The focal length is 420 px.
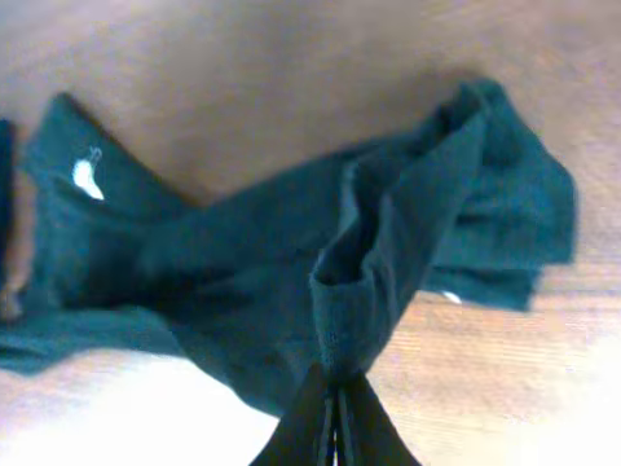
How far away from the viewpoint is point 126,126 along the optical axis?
41.2 cm

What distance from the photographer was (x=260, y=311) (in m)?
0.317

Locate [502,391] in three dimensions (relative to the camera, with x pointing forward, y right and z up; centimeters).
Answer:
(23.4, 11.0, -9.1)

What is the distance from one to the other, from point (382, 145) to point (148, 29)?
10.70 inches

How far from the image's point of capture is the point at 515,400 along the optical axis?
0.230 meters

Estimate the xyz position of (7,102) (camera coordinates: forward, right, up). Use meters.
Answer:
(0.530, -0.370, 0.159)

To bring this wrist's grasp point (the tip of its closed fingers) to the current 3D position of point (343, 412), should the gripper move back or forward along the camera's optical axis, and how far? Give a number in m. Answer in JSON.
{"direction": "back", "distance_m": 0.025}

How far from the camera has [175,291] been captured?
1.173ft

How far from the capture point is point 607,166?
0.209 meters

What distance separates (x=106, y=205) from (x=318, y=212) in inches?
8.85

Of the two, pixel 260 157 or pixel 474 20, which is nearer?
pixel 474 20

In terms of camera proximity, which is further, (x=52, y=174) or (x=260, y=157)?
(x=52, y=174)

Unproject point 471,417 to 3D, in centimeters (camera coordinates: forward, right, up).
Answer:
(24.2, 9.5, -10.9)

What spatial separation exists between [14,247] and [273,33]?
1.350 ft

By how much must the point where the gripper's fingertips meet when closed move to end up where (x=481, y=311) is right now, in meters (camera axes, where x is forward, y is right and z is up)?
(0.146, 0.096, -0.011)

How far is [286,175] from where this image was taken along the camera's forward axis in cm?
31.0

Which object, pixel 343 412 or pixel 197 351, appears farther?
pixel 197 351

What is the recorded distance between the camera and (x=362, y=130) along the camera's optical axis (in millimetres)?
283

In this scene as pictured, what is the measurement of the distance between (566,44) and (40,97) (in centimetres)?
52.6

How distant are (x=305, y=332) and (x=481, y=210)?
0.145 metres

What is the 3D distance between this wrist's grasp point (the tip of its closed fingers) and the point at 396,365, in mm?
187

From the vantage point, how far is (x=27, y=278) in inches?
19.32

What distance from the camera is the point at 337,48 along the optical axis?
0.964 feet

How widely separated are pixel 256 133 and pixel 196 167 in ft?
0.222

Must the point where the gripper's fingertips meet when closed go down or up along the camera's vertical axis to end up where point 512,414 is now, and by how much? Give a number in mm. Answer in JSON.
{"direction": "down", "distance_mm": 69}

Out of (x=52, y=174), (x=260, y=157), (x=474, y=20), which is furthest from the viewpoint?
(x=52, y=174)

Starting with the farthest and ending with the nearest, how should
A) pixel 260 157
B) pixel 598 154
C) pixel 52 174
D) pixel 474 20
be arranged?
pixel 52 174 → pixel 260 157 → pixel 474 20 → pixel 598 154
